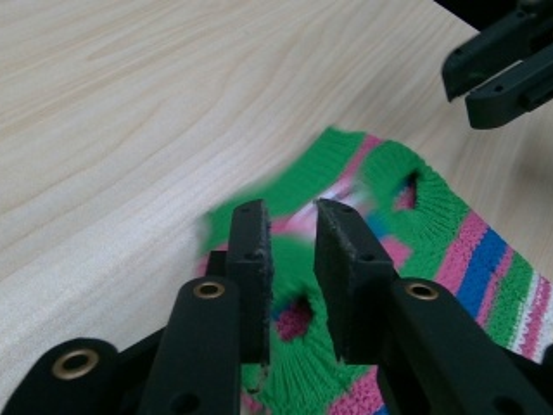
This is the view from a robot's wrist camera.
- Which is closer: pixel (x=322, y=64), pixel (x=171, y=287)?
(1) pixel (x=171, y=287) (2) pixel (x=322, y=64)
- (1) pixel (x=171, y=287)
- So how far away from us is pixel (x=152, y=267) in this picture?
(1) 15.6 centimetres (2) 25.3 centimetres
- (1) 15.6 centimetres
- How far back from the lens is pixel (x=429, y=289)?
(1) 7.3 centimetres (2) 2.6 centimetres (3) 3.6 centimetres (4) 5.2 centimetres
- (1) 7.3 centimetres
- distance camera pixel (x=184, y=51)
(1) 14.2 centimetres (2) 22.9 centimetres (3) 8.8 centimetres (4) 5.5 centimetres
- (2) 22.9 centimetres
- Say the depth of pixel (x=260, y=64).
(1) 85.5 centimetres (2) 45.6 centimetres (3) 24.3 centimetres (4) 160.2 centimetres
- (3) 24.3 centimetres
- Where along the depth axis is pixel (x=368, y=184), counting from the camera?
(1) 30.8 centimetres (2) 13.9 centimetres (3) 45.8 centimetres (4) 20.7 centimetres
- (4) 20.7 centimetres
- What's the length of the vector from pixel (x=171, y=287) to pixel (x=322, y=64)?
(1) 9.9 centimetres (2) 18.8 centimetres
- (2) 18.8 centimetres
